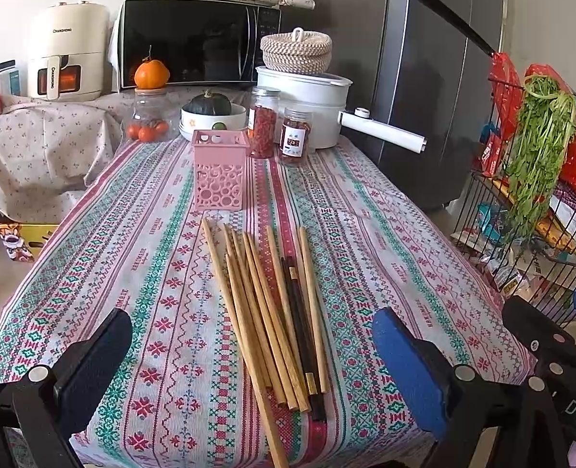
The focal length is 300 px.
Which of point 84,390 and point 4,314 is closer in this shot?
point 84,390

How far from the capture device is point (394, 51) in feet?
2.11

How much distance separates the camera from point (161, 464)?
0.15 meters

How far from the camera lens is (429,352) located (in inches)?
3.23

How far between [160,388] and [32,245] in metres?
0.73

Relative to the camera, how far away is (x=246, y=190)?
488 mm

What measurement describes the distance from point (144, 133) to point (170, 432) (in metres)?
0.63

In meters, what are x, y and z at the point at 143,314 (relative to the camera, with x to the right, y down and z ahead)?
(-0.131, 0.076, 0.243)

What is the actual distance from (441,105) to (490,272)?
68.4 cm

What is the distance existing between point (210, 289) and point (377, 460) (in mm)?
252

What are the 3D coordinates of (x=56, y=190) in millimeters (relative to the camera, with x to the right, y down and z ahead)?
(-639, -123, 632)

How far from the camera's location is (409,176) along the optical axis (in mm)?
939

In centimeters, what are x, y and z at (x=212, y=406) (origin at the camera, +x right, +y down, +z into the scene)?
(-5.1, 12.5, 18.3)

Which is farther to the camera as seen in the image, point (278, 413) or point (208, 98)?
point (208, 98)

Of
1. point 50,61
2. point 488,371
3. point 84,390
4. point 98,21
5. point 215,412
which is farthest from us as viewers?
point 98,21

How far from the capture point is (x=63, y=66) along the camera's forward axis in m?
0.50

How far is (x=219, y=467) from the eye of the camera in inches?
6.35

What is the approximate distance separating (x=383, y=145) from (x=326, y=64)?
0.29m

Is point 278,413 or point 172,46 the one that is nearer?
point 278,413

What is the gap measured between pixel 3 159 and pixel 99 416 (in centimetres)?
74.5

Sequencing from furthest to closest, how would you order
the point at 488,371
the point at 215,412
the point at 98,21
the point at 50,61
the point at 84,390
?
1. the point at 98,21
2. the point at 50,61
3. the point at 488,371
4. the point at 215,412
5. the point at 84,390

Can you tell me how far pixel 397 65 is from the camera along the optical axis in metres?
0.65

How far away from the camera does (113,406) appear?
0.16 meters
